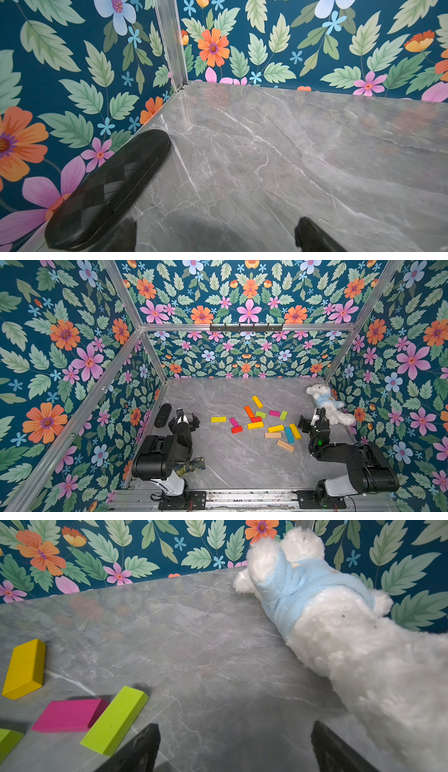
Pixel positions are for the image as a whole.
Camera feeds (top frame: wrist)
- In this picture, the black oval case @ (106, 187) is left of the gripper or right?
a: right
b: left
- b: left
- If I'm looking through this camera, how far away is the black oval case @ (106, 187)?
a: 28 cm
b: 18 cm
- b: 18 cm
